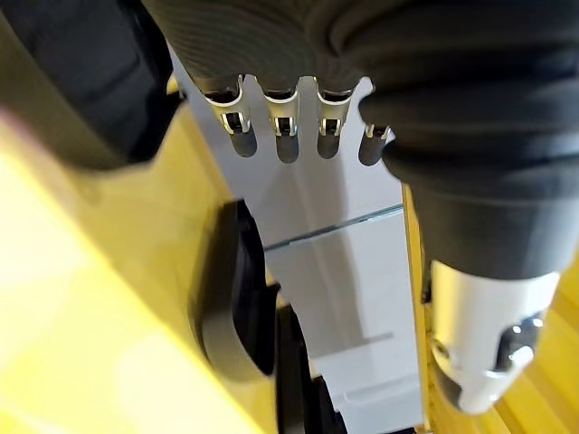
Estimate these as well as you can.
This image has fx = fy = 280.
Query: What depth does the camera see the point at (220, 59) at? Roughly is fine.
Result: 8 centimeters
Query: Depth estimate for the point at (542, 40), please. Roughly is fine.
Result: 4 centimeters
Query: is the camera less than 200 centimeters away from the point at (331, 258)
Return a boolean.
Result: true
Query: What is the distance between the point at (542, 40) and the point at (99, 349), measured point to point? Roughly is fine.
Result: 21 centimeters
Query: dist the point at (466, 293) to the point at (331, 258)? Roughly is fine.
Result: 101 centimeters
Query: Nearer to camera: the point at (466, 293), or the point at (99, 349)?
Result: the point at (466, 293)
